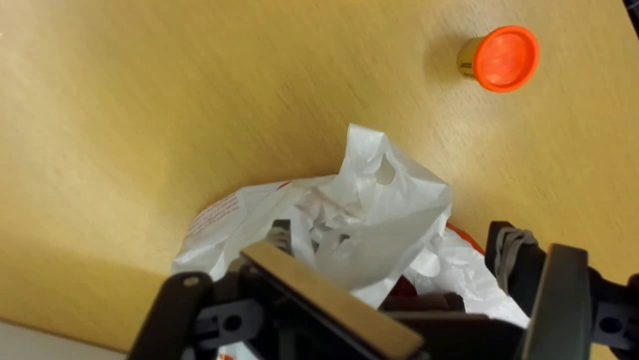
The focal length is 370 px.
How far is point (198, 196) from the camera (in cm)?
37.6
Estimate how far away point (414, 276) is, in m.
0.337
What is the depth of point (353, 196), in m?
0.255
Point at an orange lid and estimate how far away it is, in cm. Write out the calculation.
Position in the image: (506, 54)
Edges: (479, 45), (533, 72)
Span in pixels = √((533 − 479)² + (72 − 45)²) = 60 px
Actual span ≈ 5.0 cm
Distance = focal length × actual span / span in pixels = 370 × 5.0 / 60 = 30.8 cm
